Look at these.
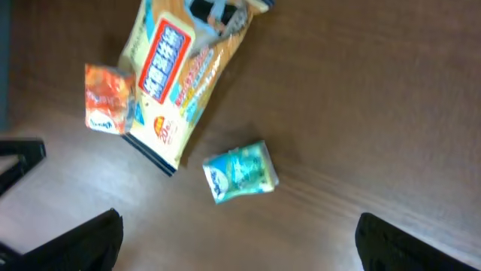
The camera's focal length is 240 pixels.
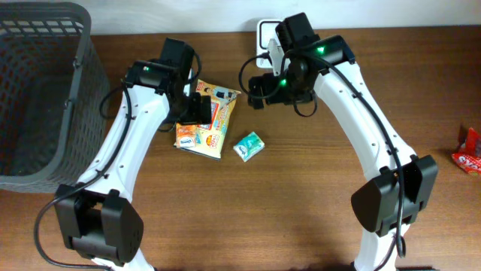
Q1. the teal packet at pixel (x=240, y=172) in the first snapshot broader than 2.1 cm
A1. Yes

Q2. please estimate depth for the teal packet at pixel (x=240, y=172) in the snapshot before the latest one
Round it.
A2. The teal packet at pixel (x=240, y=172) in the snapshot before the latest one appears at a camera distance of 26 cm.

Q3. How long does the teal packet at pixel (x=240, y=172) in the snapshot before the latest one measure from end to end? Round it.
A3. The estimated length of the teal packet at pixel (x=240, y=172) in the snapshot before the latest one is 8 cm.

